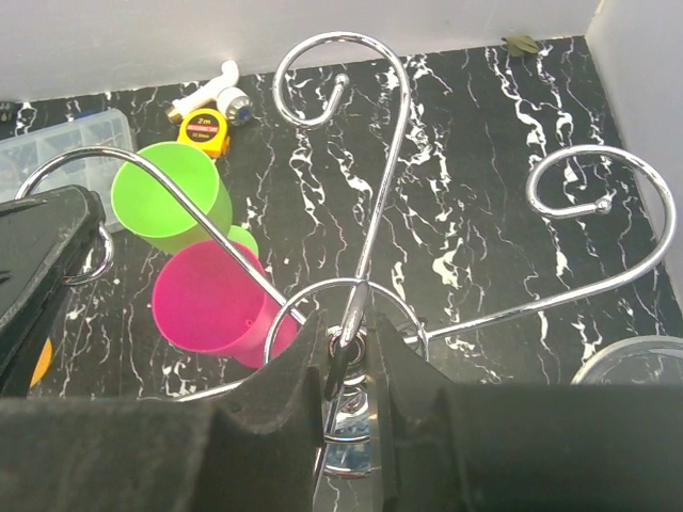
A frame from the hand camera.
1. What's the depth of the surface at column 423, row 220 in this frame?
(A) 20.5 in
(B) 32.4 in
A
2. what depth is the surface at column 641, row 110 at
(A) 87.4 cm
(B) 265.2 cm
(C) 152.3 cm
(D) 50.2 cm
D
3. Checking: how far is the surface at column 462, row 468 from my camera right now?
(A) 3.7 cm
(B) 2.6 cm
A
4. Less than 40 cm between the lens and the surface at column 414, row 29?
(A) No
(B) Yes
A
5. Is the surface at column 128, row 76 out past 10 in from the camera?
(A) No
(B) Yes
B
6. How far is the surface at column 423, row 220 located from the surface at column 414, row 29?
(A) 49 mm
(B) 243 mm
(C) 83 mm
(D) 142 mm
B
